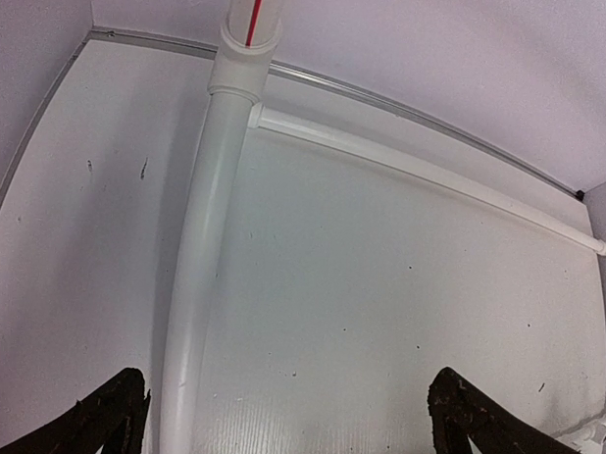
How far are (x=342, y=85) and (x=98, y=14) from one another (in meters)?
0.41

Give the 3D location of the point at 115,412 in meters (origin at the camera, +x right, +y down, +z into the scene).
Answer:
(-0.050, 0.050, 0.071)

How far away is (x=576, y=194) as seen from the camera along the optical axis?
684 mm

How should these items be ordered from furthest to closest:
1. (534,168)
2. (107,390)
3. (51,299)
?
1. (534,168)
2. (51,299)
3. (107,390)

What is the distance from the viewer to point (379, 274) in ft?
1.24

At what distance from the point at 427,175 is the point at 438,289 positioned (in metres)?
0.16

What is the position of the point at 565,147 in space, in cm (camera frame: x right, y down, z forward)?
(56.4, -16.5, 55.0)

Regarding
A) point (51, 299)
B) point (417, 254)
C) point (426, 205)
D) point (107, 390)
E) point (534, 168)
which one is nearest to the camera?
point (107, 390)

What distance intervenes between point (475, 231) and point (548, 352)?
0.27 m

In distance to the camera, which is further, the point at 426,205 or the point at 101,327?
the point at 426,205

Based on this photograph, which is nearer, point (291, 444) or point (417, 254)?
point (291, 444)

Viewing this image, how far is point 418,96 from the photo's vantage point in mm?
505

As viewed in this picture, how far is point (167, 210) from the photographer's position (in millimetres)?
320

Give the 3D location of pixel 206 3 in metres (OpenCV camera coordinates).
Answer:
(-0.131, -0.308, 0.376)

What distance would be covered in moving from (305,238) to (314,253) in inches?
0.73

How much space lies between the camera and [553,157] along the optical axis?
1.923 feet

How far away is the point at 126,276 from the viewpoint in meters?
0.29

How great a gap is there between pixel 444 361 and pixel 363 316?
0.13m

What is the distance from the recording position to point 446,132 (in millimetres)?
533

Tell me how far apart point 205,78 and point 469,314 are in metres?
0.47

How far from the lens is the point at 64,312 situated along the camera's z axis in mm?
252

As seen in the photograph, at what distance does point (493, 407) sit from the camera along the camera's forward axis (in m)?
0.07

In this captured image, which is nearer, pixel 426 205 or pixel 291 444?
pixel 291 444
